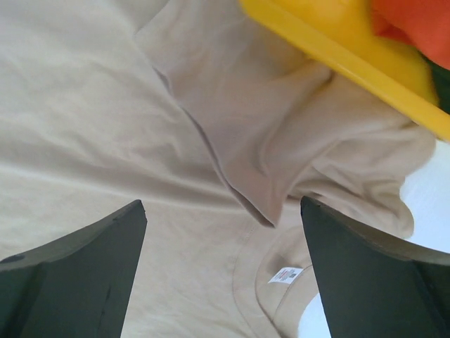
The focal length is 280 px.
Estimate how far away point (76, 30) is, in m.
0.23
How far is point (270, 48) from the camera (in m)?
0.21
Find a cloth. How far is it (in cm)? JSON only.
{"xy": [286, 127], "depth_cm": 19.9}
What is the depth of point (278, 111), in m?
0.20
